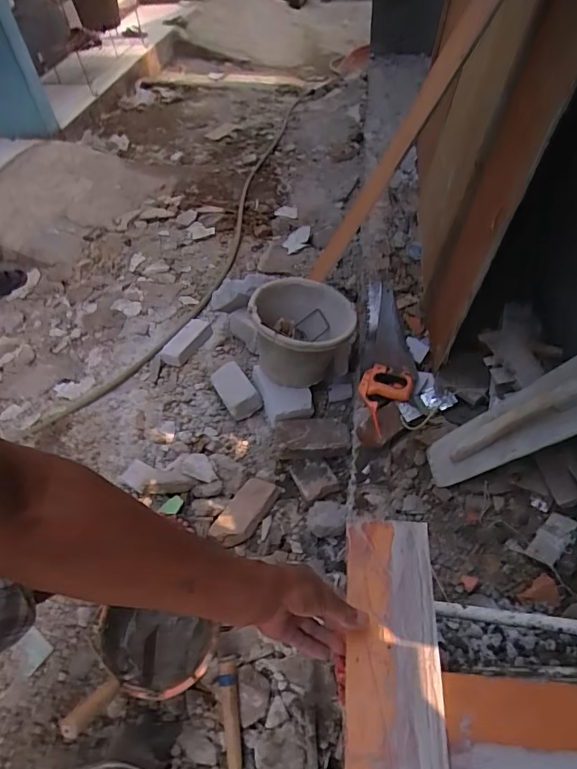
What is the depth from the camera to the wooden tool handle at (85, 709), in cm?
86.8
